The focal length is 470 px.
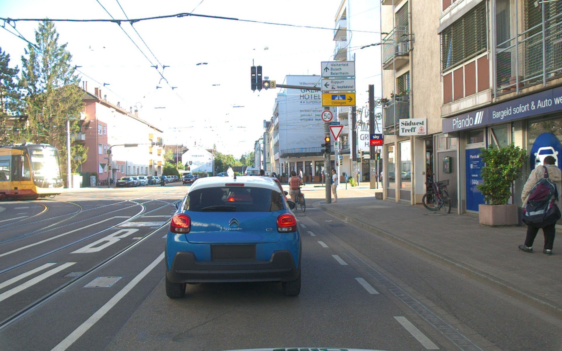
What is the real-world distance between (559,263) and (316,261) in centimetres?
379

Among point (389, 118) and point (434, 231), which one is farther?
point (389, 118)

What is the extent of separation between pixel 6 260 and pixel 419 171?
14724 millimetres

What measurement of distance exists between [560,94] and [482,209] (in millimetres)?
3456

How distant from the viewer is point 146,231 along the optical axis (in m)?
12.8

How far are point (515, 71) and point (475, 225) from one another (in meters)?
3.64

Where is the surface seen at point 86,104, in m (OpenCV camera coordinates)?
(-28.82, -9.36, 68.43)

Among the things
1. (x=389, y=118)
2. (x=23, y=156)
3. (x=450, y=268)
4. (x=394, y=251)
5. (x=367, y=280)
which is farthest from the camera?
(x=23, y=156)

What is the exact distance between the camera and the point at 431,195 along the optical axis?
16214 mm

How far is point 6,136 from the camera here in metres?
57.7

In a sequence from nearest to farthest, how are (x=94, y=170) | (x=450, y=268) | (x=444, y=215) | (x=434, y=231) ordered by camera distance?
(x=450, y=268) < (x=434, y=231) < (x=444, y=215) < (x=94, y=170)

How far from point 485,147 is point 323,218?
256 inches

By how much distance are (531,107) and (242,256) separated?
26.2ft

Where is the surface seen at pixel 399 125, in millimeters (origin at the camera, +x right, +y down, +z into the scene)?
(4610, -1821, 19113)

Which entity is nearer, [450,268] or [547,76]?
[450,268]

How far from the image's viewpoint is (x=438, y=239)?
9.86m

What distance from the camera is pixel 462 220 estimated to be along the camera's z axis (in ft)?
42.9

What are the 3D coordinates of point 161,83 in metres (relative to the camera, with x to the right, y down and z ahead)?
(-5.46, -3.72, 20.73)

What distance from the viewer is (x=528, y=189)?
25.8 ft

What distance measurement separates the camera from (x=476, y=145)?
46.1 ft

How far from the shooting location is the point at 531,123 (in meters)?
11.4

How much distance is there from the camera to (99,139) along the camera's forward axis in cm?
6973

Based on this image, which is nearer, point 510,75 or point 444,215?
point 510,75
